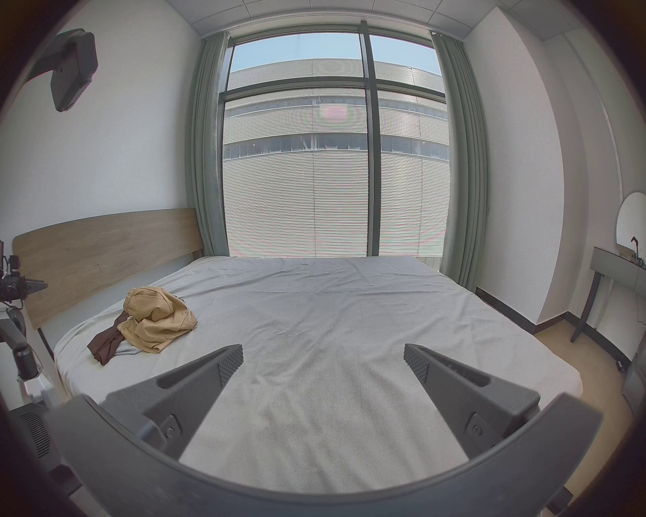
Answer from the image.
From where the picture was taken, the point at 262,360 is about 0.43 metres away.
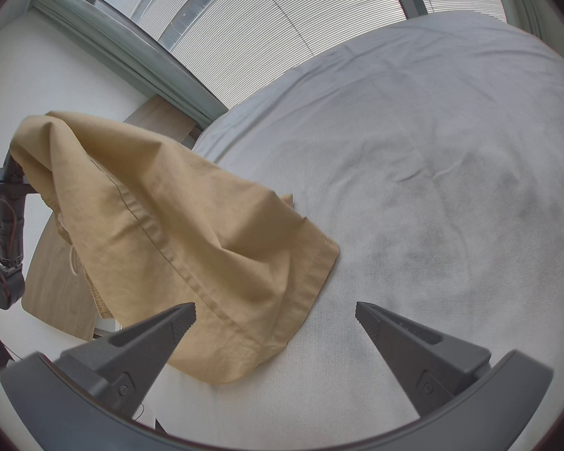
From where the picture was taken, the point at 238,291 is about 0.14 metres away.
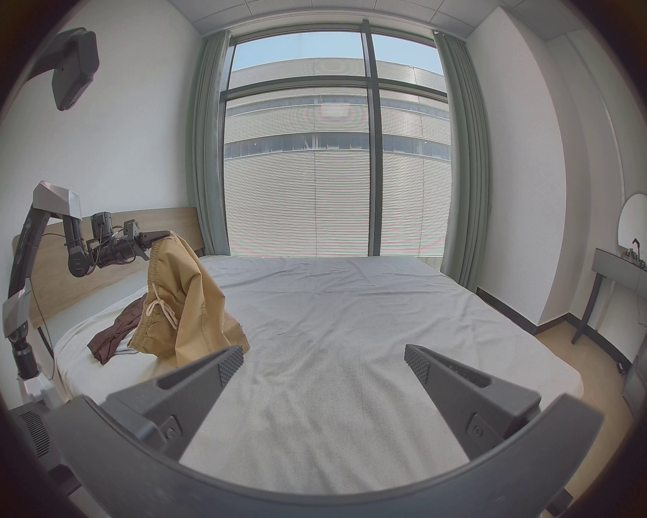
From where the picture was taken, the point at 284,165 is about 1.43 metres away.
